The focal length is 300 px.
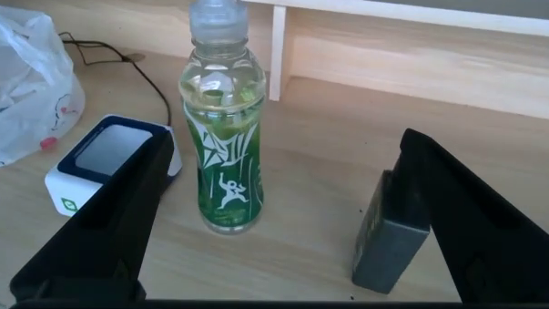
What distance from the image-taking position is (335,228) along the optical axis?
1.020 feet

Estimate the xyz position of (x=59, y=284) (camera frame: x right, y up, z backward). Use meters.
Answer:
(-0.044, -0.027, -0.060)

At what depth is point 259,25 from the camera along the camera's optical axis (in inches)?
19.44

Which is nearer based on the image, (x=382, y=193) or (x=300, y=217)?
(x=382, y=193)

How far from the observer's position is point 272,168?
0.367 m

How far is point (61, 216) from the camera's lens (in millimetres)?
307

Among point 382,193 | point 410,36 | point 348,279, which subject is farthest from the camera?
point 410,36

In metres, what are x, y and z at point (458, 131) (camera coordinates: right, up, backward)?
(0.274, 0.034, -0.448)

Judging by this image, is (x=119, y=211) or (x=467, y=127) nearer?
(x=119, y=211)

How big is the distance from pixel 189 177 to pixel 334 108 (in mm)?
249

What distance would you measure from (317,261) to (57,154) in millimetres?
350

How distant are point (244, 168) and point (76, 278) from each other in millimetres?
197

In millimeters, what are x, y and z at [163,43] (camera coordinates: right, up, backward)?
(-223, 223, -587)

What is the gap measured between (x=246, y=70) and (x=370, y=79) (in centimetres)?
37.5

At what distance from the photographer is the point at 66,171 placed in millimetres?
290

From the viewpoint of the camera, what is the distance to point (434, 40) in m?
0.442

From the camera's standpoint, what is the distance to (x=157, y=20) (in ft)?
1.824

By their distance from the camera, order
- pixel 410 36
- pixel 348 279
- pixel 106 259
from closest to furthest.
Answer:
pixel 106 259 → pixel 348 279 → pixel 410 36

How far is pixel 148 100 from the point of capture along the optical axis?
49.3 centimetres

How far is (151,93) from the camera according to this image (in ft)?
1.668

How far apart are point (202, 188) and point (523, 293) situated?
24.2 cm

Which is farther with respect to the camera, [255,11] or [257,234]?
[255,11]

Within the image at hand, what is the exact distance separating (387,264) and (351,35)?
36.4 cm
